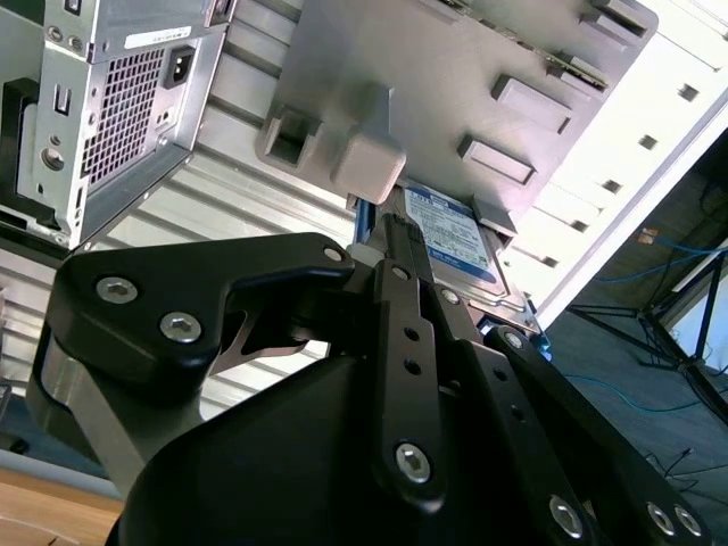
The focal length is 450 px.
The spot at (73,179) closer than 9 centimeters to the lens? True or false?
false
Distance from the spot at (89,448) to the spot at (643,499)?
approximately 10 centimeters
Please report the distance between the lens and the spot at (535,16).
approximately 29 centimeters
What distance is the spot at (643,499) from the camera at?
approximately 8 centimeters
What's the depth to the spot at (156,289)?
approximately 8 centimeters
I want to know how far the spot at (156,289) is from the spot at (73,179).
approximately 14 centimeters
